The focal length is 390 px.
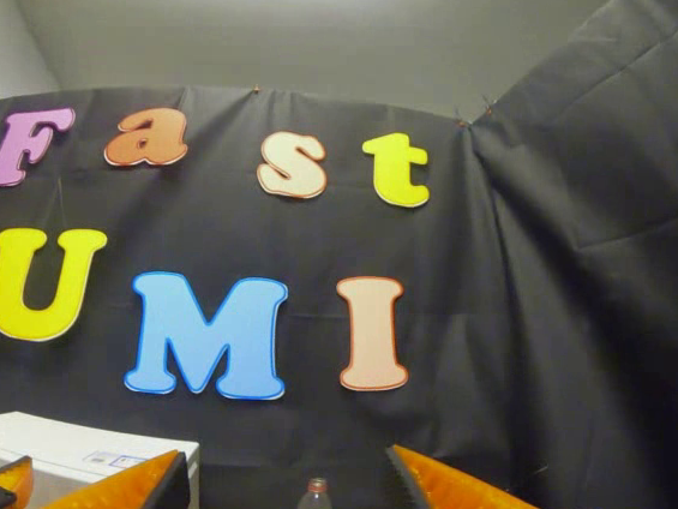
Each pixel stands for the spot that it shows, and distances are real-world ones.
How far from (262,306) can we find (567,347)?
0.654 metres

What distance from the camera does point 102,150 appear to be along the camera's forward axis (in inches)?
33.33

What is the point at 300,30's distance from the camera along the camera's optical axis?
6.104ft

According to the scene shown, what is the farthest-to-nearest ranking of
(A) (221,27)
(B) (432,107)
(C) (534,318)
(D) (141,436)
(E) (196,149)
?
1. (A) (221,27)
2. (B) (432,107)
3. (E) (196,149)
4. (C) (534,318)
5. (D) (141,436)

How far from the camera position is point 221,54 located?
2.007 m

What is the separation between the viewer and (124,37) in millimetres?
1740

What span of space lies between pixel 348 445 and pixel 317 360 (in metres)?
0.228

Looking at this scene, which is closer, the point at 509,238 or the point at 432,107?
the point at 509,238

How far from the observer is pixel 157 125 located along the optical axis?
2.989ft

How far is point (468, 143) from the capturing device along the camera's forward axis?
110.1 centimetres

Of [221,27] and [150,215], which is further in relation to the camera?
[221,27]

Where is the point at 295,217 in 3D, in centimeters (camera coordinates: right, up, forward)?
(-10.2, 10.1, 91.2)

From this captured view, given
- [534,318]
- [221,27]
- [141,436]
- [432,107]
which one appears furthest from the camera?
[221,27]

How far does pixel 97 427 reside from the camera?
1.972ft

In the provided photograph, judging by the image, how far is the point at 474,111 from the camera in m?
1.167

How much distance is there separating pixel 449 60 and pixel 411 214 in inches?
67.55

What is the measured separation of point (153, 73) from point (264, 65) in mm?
753

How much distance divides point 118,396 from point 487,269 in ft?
3.012

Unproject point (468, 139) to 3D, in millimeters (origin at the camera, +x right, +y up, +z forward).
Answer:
(412, 410, 1107)

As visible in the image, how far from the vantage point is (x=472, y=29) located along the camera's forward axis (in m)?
1.781

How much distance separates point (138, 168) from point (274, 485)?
0.909 meters

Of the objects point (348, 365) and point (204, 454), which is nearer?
point (204, 454)

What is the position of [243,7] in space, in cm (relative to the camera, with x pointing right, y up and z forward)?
(-45.4, 159.0, 167.8)
